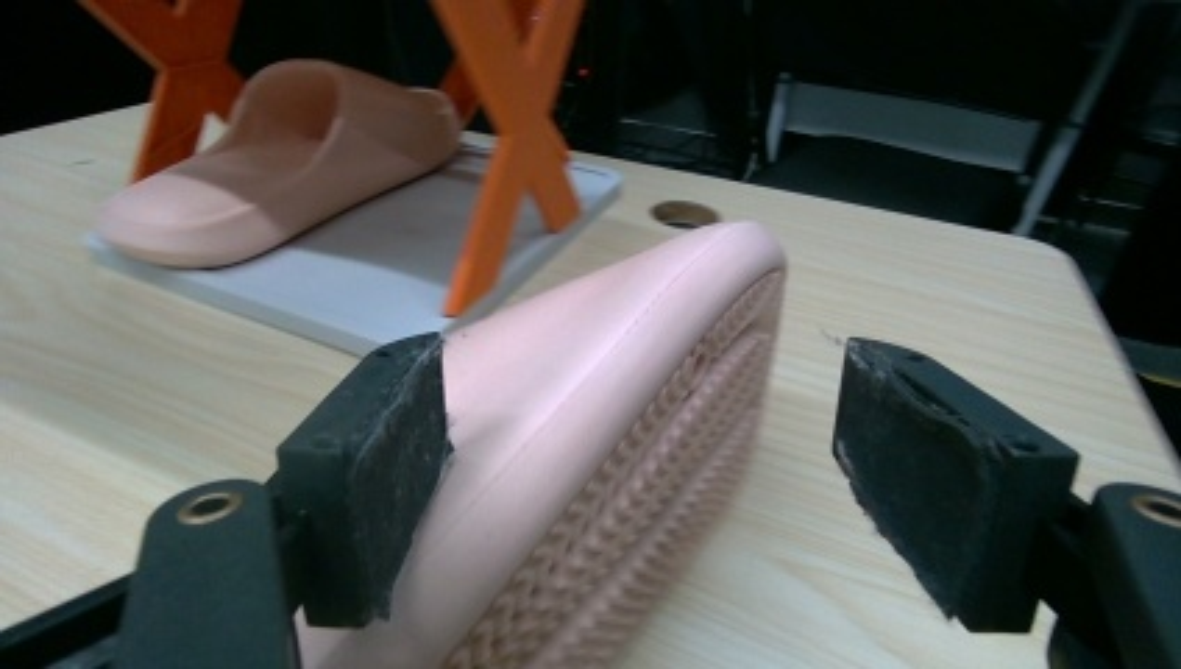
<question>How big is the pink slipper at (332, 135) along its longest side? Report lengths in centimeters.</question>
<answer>The longest measurement of the pink slipper at (332, 135) is around 20 centimetres.</answer>
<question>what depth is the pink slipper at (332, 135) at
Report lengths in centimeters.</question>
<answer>The estimated depth of the pink slipper at (332, 135) from the camera is 36 centimetres.</answer>
